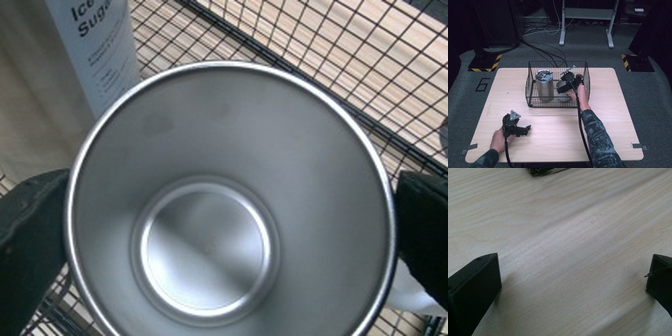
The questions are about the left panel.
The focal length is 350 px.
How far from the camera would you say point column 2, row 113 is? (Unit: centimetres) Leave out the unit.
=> 9.9
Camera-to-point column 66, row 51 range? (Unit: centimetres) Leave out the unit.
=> 9.3
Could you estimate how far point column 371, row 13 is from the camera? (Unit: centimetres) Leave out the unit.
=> 27.7
